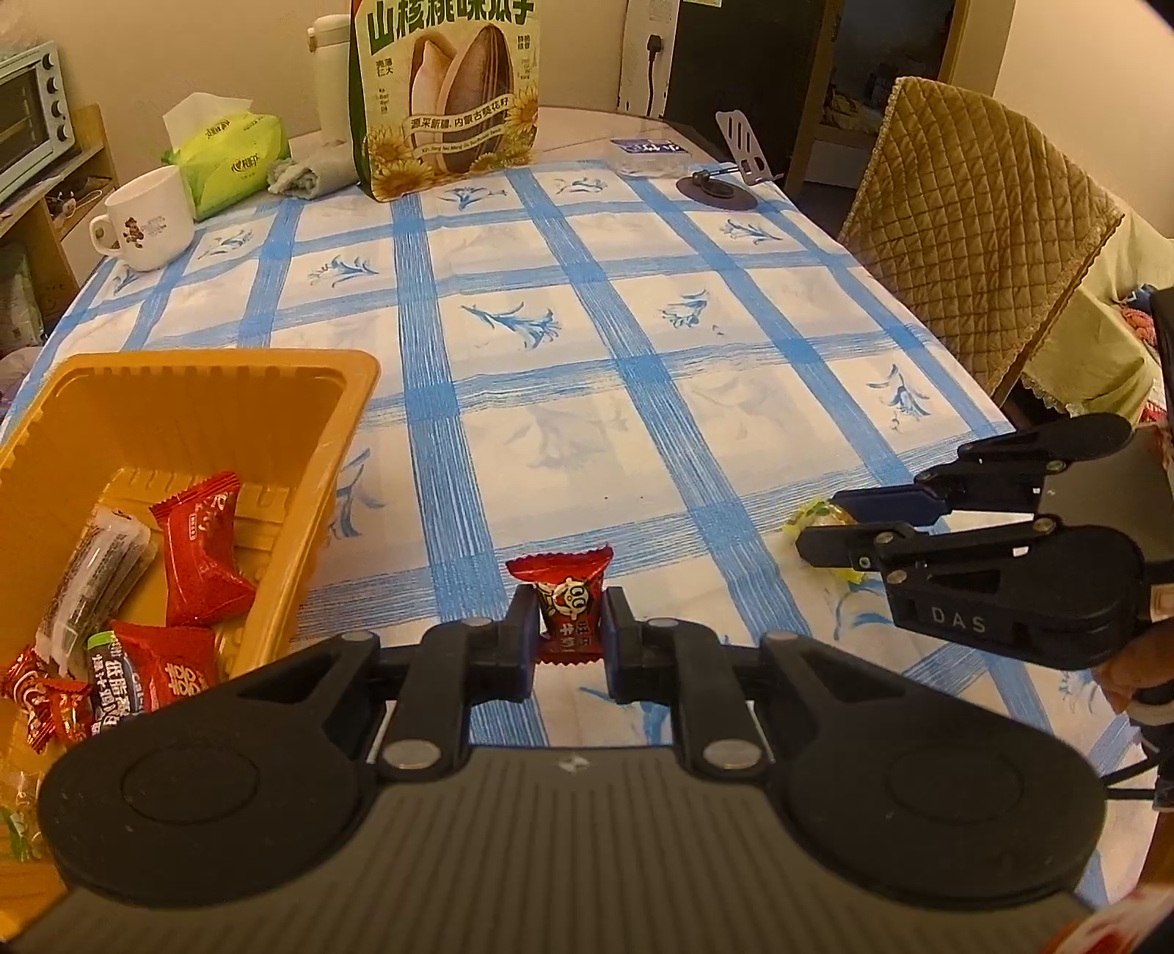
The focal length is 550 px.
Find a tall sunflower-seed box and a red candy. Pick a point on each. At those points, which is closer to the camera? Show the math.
Tall sunflower-seed box: at (442, 74), depth ≈ 39.3 cm
Red candy: at (569, 581), depth ≈ 14.6 cm
Depths: 14.6 < 39.3
Closer to the camera: red candy
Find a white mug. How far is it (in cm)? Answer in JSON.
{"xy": [148, 220], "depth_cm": 34.5}
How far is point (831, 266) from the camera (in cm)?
42.6
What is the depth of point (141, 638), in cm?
15.1
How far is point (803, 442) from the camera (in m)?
0.286
